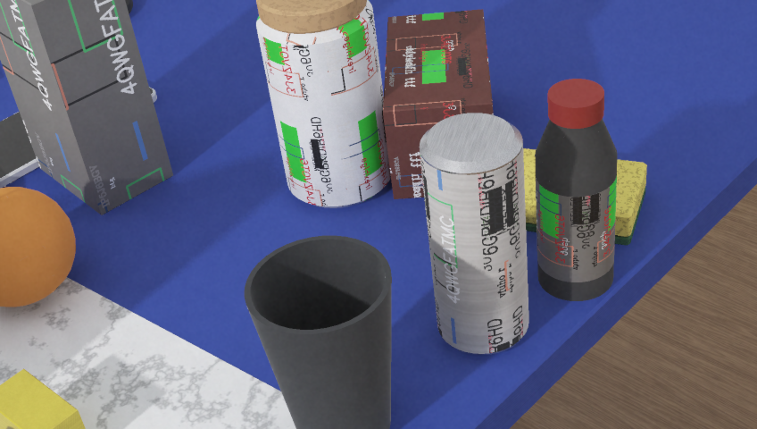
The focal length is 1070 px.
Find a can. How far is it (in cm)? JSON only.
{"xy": [477, 231], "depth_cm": 55.2}
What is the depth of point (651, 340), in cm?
157.5
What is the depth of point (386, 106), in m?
0.698
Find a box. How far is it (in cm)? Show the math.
Pixel: (430, 84)
Edges: (383, 109), (491, 99)
Span in the image = sqrt((491 - 383)^2 + (109 - 99)^2) = 108 px
Real span ≈ 7.0 cm
Distance from the camera = focal length * real span / span in the image = 1070 * 7.0 / 108 = 69.4 cm
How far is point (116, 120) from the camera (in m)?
0.737
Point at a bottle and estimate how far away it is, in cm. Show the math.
Pixel: (576, 194)
Edges: (536, 189), (616, 189)
Span in the image = 616 - 536 = 80 px
Real span ≈ 4.4 cm
Distance from the camera = focal length * real span / span in the image = 1070 * 4.4 / 80 = 58.9 cm
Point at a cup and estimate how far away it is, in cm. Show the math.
Pixel: (333, 357)
Edges: (257, 332), (390, 332)
Span in the image = 390 - 257 = 133 px
Real span ≈ 6.5 cm
Distance from the camera = focal length * real span / span in the image = 1070 * 6.5 / 133 = 52.3 cm
